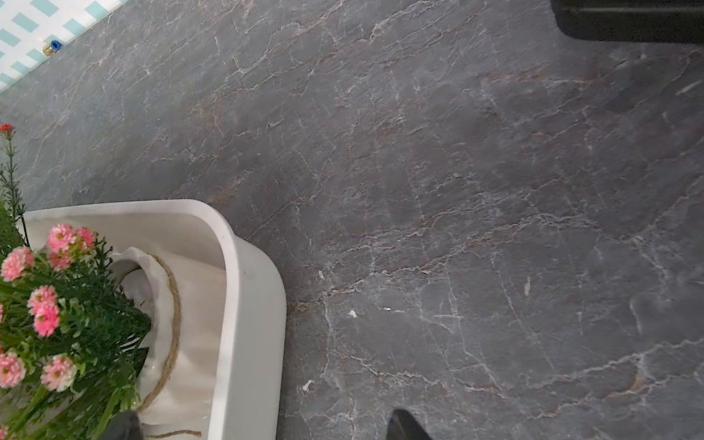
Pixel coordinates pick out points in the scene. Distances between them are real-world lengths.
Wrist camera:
How distant is pixel (19,131) from pixel (448,275)? No need to be exact.

Around 64cm

How distant is pixel (451,380) from pixel (397,133)? No need to be exact.

Around 13cm

How distant is pixel (249,303) from pixel (688,268)? No need to be exact.

Around 18cm

